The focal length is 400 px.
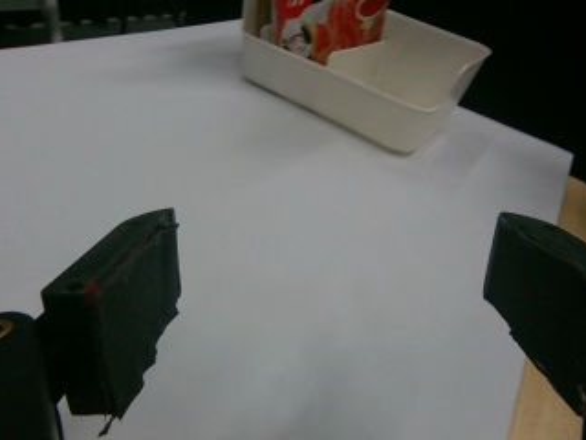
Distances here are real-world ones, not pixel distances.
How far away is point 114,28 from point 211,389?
2.496 meters

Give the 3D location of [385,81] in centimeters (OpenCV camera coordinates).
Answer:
(11.0, -16.4, 47.0)

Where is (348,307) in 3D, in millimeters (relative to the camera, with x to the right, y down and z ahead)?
(32, 50, 226)

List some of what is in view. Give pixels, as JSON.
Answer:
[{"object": "cream bin", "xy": [385, 87]}]

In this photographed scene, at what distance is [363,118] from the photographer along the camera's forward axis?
0.377 m

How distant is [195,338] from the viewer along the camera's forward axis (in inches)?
7.51

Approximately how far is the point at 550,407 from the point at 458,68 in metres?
0.333

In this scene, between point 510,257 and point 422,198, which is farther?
point 422,198

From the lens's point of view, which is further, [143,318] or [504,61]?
[504,61]

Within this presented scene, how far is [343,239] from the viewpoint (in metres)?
0.270

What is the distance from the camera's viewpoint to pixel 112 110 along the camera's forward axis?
333mm

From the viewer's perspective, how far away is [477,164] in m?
0.407

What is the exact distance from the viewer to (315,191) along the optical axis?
1.005 feet

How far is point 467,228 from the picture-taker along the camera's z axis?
31.4 centimetres

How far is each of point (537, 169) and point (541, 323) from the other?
41.9cm

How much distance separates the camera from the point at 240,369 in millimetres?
183

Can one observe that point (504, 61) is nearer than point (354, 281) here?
No

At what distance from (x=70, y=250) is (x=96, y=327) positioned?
17.3 centimetres
